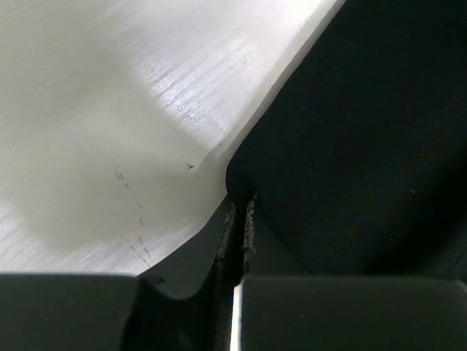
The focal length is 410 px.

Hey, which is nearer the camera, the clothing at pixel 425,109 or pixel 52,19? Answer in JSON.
{"answer": "pixel 52,19"}

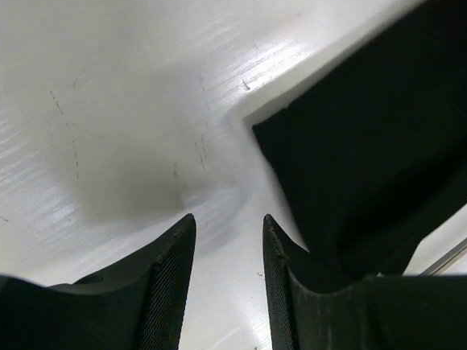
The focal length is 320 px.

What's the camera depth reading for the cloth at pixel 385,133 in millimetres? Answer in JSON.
{"answer_mm": 192}

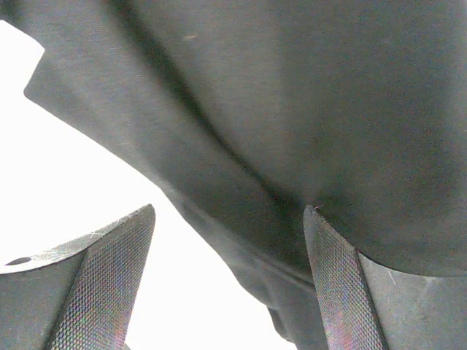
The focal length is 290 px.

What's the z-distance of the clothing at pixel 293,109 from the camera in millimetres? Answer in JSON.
{"answer_mm": 127}

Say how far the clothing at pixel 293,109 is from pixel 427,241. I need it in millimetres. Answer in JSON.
{"answer_mm": 91}

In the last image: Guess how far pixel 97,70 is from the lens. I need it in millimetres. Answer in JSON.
{"answer_mm": 140}

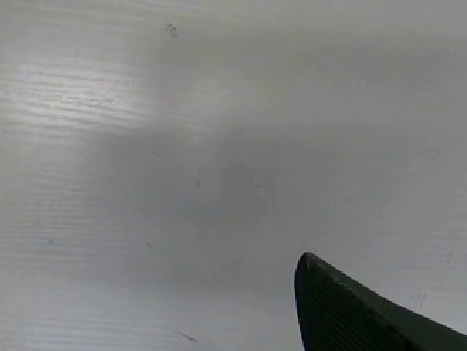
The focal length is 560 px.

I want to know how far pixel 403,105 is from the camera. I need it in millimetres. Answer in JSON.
{"answer_mm": 312}

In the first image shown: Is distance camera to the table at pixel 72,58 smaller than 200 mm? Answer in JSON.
{"answer": true}

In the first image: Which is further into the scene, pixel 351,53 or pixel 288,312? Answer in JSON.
{"answer": "pixel 351,53"}

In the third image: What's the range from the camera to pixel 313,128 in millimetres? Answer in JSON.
{"answer_mm": 129}

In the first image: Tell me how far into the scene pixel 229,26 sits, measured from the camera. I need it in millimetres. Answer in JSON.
{"answer_mm": 116}

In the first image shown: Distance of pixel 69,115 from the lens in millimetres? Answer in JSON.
{"answer_mm": 108}

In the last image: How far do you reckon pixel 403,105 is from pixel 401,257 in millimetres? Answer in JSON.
{"answer_mm": 83}

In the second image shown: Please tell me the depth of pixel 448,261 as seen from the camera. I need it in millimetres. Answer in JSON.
{"answer_mm": 346}

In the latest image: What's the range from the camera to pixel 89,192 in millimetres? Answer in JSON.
{"answer_mm": 298}

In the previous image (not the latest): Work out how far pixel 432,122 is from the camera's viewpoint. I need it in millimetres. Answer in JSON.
{"answer_mm": 113}

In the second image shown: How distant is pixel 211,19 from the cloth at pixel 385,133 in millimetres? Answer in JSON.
{"answer_mm": 128}

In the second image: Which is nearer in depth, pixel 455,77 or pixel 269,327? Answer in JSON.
{"answer": "pixel 455,77"}

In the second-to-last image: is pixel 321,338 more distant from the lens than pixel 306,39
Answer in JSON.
{"answer": true}

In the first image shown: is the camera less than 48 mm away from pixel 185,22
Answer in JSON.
{"answer": false}

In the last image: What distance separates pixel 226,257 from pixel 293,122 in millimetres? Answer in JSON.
{"answer_mm": 82}

